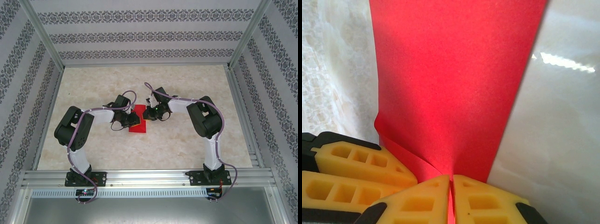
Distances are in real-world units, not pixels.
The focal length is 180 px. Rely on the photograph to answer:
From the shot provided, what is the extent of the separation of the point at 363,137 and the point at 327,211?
9.9 centimetres

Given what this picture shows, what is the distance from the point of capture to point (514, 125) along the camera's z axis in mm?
65

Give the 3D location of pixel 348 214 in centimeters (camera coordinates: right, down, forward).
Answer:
(-4.7, 4.6, 8.3)

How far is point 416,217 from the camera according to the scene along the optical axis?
0.06m

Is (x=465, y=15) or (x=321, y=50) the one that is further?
(x=321, y=50)

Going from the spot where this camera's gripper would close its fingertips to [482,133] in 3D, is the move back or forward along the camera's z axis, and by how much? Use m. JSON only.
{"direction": "back", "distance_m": 0.018}

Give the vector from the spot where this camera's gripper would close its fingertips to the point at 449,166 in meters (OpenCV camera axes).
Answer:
(-0.001, -0.008, 0.002)

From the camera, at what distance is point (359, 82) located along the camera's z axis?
0.489ft

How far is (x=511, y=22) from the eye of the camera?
58 millimetres

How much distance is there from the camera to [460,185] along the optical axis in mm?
76

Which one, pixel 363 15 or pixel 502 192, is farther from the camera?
pixel 363 15

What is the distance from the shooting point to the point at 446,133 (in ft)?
0.30

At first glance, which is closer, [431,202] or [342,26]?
[431,202]

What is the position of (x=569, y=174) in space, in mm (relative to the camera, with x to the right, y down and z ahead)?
(37, 19, 56)

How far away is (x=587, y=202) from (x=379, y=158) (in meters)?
0.11

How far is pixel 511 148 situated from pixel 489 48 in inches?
1.45

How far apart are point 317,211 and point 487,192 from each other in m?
0.07

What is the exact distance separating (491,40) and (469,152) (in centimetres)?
4.7

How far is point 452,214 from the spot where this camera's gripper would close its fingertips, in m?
0.02

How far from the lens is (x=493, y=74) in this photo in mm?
65

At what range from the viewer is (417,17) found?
0.09 metres

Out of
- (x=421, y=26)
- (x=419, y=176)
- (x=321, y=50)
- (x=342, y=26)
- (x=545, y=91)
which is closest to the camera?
(x=545, y=91)

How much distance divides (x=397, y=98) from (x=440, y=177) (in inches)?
2.20

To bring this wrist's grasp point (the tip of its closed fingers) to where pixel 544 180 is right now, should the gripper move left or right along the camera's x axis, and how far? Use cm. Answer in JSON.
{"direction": "right", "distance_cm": 3.1}

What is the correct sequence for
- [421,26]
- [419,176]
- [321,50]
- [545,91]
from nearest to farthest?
[545,91] → [421,26] → [419,176] → [321,50]

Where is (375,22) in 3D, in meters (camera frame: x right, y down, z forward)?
(-0.046, -0.056, 0.111)

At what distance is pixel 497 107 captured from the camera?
68mm
